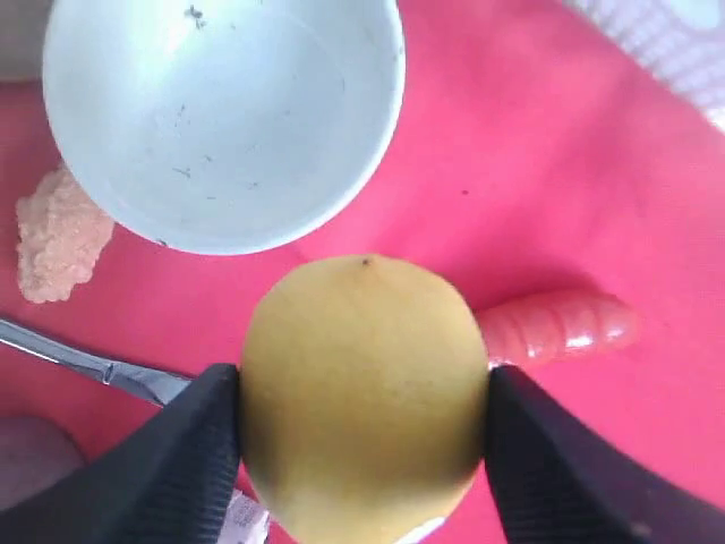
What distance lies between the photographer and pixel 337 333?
0.347 feet

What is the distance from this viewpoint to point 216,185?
0.242 metres

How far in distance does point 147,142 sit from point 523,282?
0.563 ft

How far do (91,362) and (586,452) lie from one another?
9.12 inches

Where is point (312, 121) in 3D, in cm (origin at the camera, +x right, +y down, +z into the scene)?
(-2.1, -5.5, 23.9)

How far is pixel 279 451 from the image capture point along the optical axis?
10.5 centimetres

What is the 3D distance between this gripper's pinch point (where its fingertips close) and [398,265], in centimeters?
3.1

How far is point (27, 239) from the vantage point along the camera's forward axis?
233 millimetres

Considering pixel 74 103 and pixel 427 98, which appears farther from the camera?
pixel 427 98

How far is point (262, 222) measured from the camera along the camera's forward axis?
212 mm

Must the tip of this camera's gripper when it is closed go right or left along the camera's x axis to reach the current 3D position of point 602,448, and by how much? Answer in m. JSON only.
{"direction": "right", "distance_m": 0.035}

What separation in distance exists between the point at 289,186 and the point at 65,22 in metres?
0.099

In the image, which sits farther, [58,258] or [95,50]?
[58,258]

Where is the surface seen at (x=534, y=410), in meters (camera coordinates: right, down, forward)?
(0.029, 0.027, 0.095)

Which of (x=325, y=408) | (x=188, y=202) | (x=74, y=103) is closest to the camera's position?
(x=325, y=408)

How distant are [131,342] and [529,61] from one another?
0.695 feet

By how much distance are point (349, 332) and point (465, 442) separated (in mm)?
30

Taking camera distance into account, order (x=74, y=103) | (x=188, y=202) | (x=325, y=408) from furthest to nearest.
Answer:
(x=188, y=202) → (x=74, y=103) → (x=325, y=408)

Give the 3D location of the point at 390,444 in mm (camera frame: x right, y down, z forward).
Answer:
(5, 35, 100)

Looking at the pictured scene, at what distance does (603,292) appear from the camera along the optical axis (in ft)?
0.774

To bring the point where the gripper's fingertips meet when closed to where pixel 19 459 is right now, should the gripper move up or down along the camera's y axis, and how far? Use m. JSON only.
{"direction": "down", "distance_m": 0.048}

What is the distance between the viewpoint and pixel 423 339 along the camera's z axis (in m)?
0.106

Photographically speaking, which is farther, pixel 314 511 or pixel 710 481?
pixel 710 481

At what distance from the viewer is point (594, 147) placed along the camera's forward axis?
23.5cm

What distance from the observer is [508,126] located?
0.783 feet

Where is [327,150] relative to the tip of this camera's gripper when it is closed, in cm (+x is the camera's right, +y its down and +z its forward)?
(-1.5, -7.5, 11.3)

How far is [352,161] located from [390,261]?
8.8 centimetres
